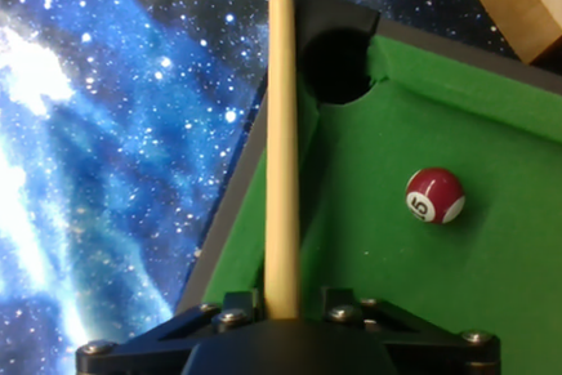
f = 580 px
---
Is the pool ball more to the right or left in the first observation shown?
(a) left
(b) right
b
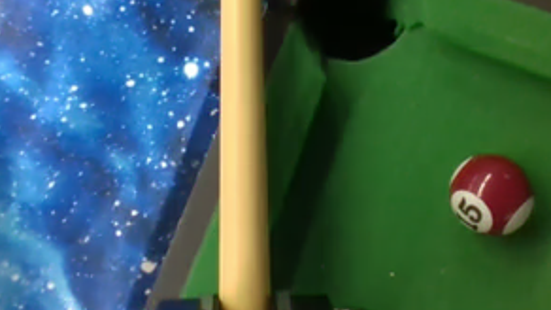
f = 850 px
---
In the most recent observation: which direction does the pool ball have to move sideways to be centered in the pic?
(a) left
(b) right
a
